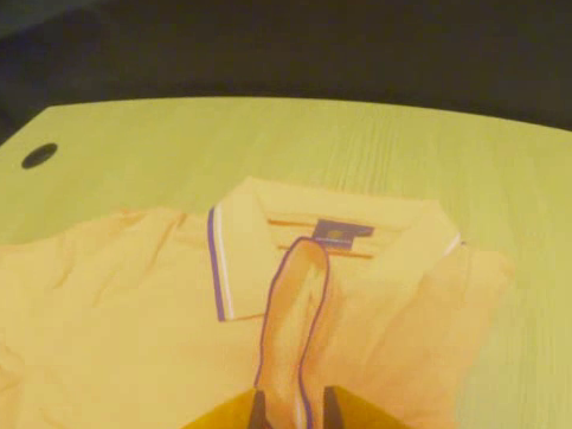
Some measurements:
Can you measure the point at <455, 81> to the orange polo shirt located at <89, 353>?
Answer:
The straight-line distance between the point at <455, 81> and the orange polo shirt located at <89, 353> is 17.0 inches.
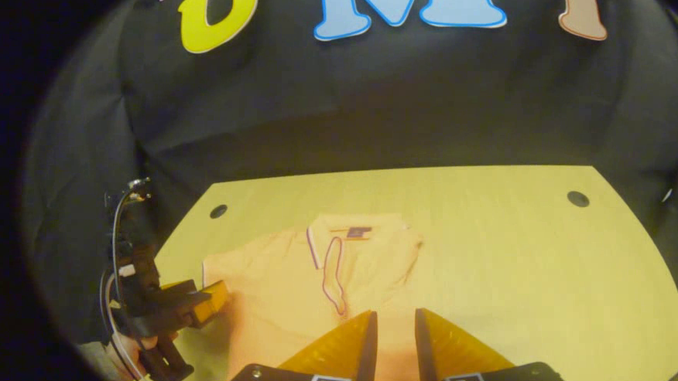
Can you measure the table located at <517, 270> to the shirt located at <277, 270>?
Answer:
The straight-line distance between the table located at <517, 270> and the shirt located at <277, 270> is 14.7 inches.
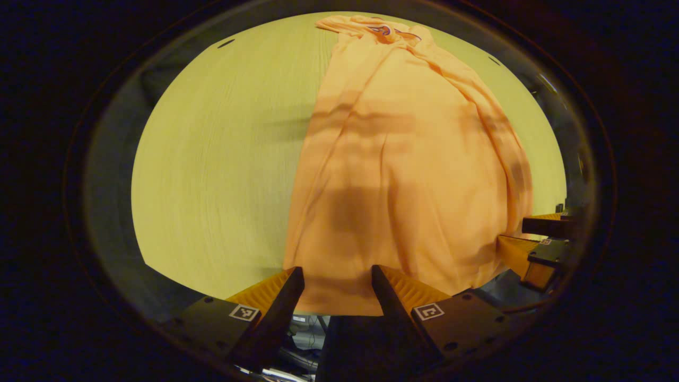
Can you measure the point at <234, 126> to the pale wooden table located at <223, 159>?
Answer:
The straight-line distance between the point at <234, 126> and the pale wooden table located at <223, 159> is 1.8 inches.
